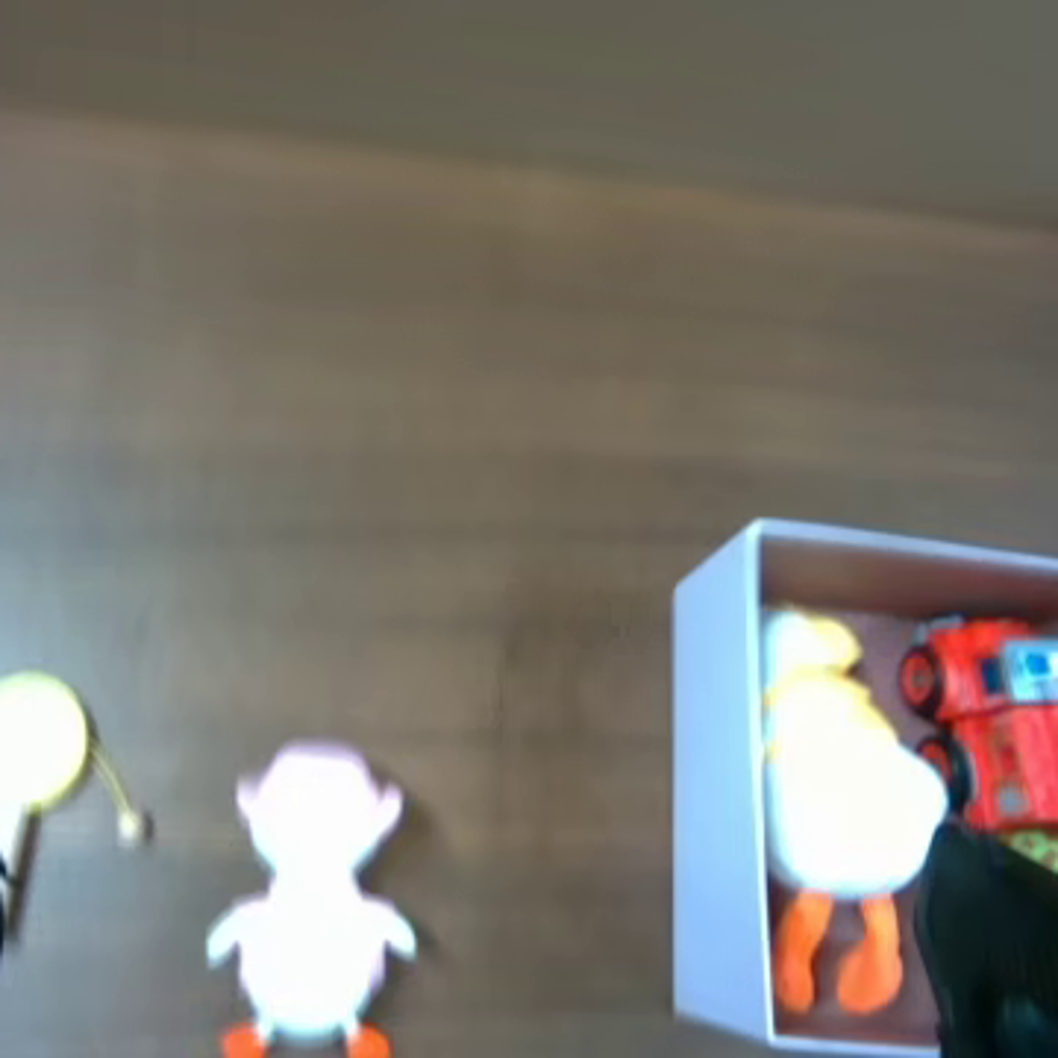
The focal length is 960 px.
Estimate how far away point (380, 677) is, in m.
0.436
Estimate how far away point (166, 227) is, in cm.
50.5
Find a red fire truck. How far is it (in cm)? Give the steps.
Location: (997, 680)
Opposite edges: (980, 622), (1037, 823)
Size in the image = √((1037 - 980)² + (823 - 622)²) = 209 px
Actual size ≈ 9.0 cm
Depth = focal length · actual size / size in the image = 960 · 9.0 / 209 = 41.3 cm
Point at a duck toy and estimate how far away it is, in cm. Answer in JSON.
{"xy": [310, 930], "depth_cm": 35.8}
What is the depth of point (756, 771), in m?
0.350
